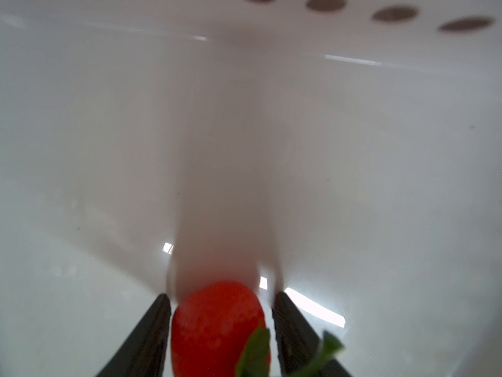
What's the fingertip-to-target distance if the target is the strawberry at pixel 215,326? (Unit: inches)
0.8in.

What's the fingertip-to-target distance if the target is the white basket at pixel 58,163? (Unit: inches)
3.5in.

